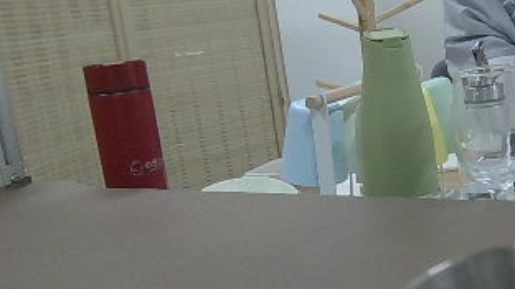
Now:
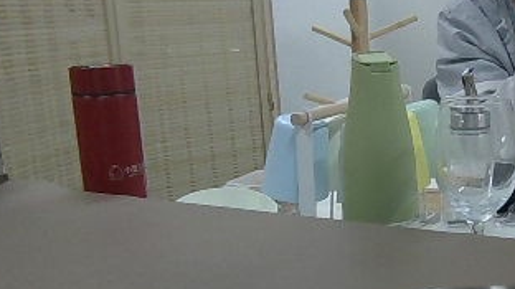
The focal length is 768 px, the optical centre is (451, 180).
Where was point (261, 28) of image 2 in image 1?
[266, 24]
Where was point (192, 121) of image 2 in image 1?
[204, 120]
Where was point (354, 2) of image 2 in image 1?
out of view
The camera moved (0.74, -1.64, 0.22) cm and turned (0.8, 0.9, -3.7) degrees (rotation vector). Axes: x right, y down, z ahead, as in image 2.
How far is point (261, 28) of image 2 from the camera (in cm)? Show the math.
Same point in image 1: (266, 24)
Lens distortion: small
Corrected for the turn = (266, 24) rotated by (-0.8, -0.9, 3.7) degrees = (264, 23)
Disparity in y = 23 - 28 = -5 px, too small to triangulate
Estimated depth ≈ 197.0 cm
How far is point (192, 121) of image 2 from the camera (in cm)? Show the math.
Same point in image 1: (204, 120)
Lens distortion: small
Corrected for the turn = (204, 120) rotated by (-0.8, -0.9, 3.7) degrees = (195, 114)
Disparity in y = 114 - 121 = -7 px, too small to triangulate
Estimated depth ≈ 180.7 cm
